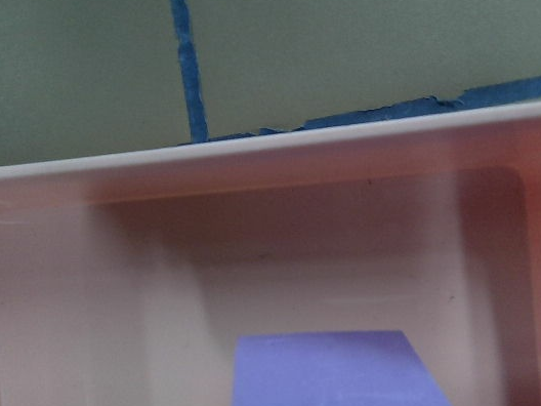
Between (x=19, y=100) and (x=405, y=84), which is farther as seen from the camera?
(x=19, y=100)

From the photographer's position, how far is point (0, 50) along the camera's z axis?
292mm

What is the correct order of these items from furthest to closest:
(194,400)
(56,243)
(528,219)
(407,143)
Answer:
(56,243) → (194,400) → (528,219) → (407,143)

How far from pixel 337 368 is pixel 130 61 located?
7.99 inches

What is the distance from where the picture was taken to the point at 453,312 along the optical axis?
0.743ft

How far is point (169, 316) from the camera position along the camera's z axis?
0.263 metres

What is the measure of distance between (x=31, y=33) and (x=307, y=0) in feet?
0.542

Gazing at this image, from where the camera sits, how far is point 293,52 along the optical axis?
0.249m

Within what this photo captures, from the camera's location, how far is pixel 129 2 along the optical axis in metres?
0.272

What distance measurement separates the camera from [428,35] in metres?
0.232

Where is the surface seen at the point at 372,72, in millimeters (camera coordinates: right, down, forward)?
(51, -66, 238)

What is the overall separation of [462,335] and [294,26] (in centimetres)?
17.8

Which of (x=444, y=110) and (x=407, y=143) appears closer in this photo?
(x=407, y=143)

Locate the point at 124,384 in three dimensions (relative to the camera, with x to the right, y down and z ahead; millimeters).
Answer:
(-82, 103, 269)

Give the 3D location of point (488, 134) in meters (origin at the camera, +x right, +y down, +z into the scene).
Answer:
(0.068, -0.021, 0.146)

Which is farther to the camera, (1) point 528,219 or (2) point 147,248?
(2) point 147,248

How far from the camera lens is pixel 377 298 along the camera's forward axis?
23.5cm

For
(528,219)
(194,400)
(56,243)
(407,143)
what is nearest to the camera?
(407,143)

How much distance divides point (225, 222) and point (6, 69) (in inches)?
6.51

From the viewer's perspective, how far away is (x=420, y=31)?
233mm

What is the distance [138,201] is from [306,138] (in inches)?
5.94

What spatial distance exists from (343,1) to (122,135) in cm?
14.0

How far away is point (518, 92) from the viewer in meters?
0.221
